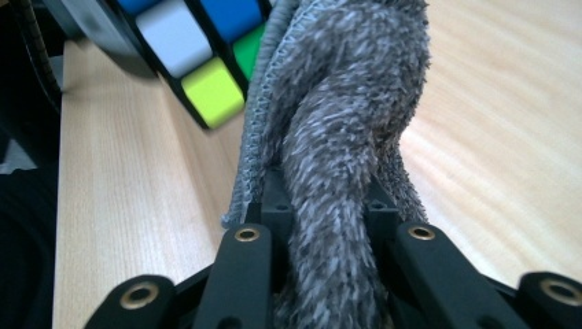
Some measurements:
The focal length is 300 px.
Between the surface at (548, 29) and the cloth located at (343, 137), the lens is nearest to the cloth located at (343, 137).
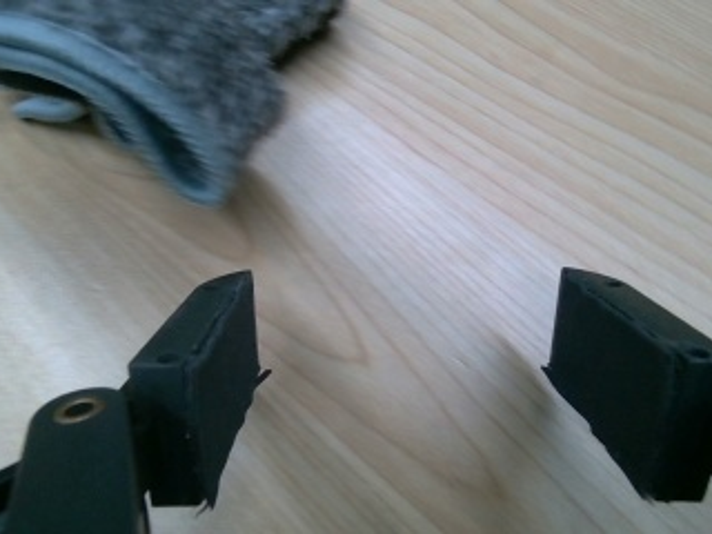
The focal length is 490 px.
Between the cloth located at (170, 67) and the surface at (310, 419), the lens is nearest to the cloth located at (170, 67).
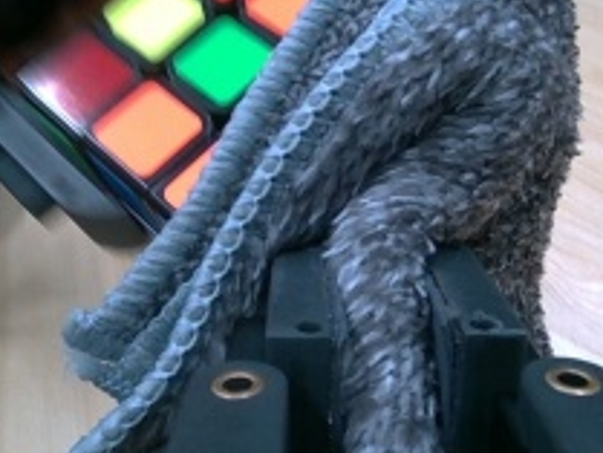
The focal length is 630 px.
Between the cloth located at (425, 125) and the surface at (483, 382), the lens is nearest to the surface at (483, 382).
